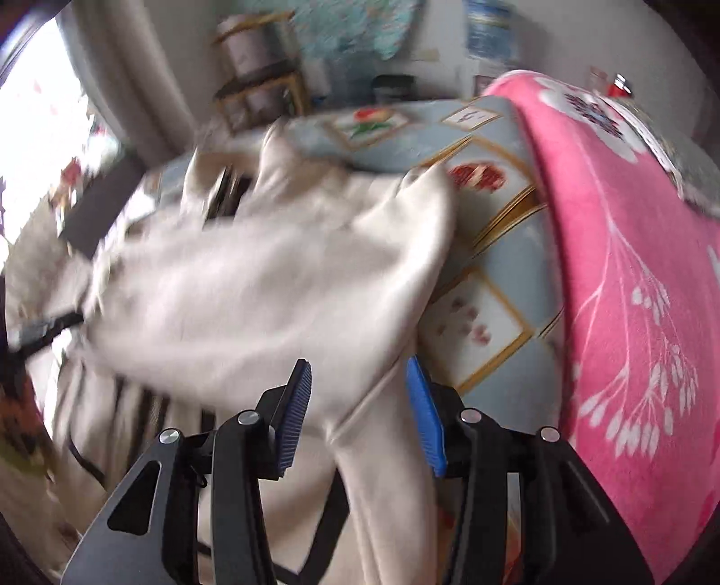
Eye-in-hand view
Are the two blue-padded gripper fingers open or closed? The gripper fingers are open, with a gap between them.
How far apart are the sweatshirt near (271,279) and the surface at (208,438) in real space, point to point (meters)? 0.135
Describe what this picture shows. A two-fingered gripper with blue pads is held over a cream garment spread on a patterned grey-blue surface, with a bright pink floral fabric to the right and a wooden chair in the background.
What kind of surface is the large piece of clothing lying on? It is lying on a grey-blue patterned cover with framed diamond shapes, which looks like a bed or table covering.
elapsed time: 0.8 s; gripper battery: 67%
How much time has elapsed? 0.8 s
